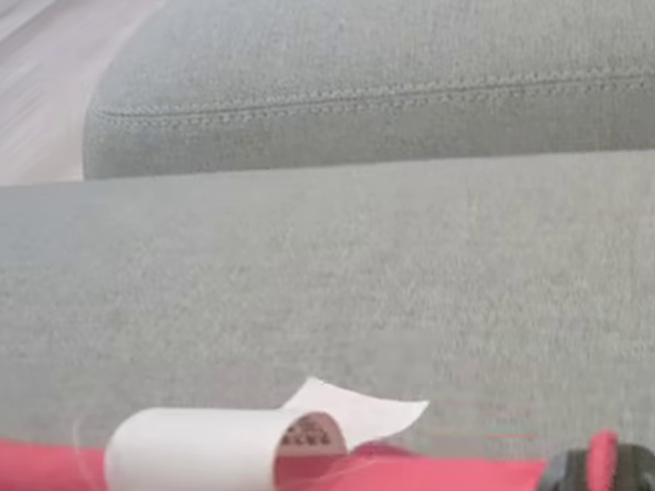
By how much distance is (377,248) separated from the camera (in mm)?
263

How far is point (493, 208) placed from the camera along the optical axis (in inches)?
10.51

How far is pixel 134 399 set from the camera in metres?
0.23

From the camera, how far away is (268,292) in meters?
0.26

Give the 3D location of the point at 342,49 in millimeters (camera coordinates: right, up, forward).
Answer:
(11, 103, 488)

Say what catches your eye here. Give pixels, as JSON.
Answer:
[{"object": "curled white label", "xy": [221, 448]}]

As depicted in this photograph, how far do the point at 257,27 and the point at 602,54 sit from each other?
203 mm

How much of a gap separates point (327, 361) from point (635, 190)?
0.11m

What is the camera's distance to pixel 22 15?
2.06 m

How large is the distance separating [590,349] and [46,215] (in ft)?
0.75

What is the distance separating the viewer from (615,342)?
19.0 cm

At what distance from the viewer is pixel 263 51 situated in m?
0.51

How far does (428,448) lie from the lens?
0.18 meters

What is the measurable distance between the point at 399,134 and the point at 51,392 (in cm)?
26.4

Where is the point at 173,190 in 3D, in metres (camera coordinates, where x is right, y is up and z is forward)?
(-0.054, 0.018, 0.347)
